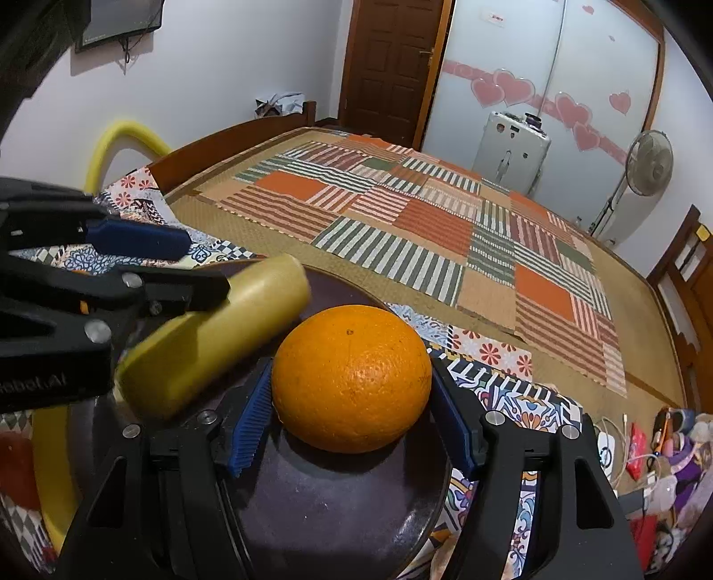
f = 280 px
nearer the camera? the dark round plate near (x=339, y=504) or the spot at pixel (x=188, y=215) Comparing the dark round plate near (x=339, y=504) with the spot at pixel (x=188, y=215), the nearer to the camera is the dark round plate near (x=339, y=504).
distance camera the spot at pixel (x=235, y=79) Along the camera's viewing axis, the spot at pixel (x=235, y=79) is 44.9 inches out.
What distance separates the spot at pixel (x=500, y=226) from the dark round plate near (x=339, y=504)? The dark round plate near (x=339, y=504) lies at a distance from the spot at pixel (x=500, y=226) of about 31.0 inches.
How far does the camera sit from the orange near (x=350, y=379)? The orange near (x=350, y=379) appears at a camera distance of 3.3 inches.
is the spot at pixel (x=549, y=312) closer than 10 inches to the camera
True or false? False.
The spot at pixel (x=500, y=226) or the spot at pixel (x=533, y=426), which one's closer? Checking the spot at pixel (x=533, y=426) against the spot at pixel (x=500, y=226), the one with less depth is the spot at pixel (x=533, y=426).
